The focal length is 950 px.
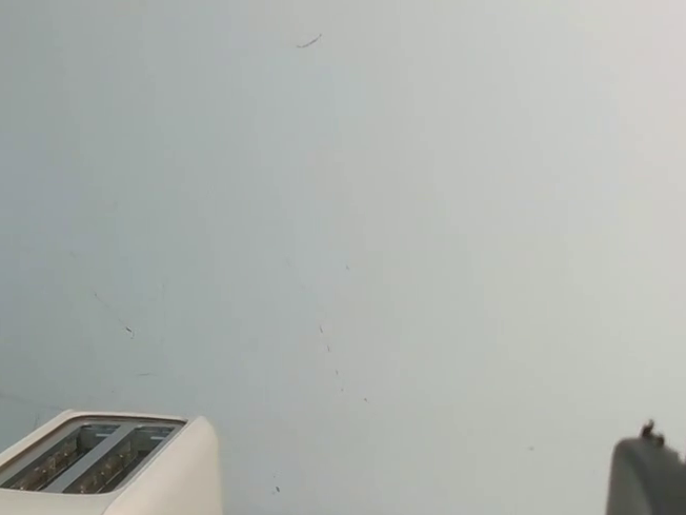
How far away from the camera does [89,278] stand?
2.990ft

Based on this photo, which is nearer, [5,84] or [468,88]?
[468,88]

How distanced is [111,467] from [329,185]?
32.2 cm

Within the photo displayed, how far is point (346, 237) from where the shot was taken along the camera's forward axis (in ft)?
2.742

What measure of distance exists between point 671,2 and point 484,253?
0.781 ft

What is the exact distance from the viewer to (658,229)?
0.769 m

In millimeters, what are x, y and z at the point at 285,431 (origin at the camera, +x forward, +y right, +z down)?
(888, -54, 163)

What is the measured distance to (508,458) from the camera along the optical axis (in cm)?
83.6

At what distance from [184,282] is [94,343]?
0.395 ft

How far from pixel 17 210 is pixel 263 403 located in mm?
305

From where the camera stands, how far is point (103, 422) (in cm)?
69.7

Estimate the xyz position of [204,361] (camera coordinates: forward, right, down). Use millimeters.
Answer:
(897, -131, 99)

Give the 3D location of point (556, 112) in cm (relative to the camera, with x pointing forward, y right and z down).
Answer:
(77.1, 16.9, -11.5)

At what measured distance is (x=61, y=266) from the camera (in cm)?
91.8

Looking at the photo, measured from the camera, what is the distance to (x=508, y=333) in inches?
32.11

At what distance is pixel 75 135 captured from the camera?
2.902ft

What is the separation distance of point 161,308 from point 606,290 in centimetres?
40.2

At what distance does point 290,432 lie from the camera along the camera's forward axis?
0.887 metres

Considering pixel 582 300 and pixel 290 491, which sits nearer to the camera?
pixel 582 300

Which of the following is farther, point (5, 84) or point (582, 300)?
point (5, 84)

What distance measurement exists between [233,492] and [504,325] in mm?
312
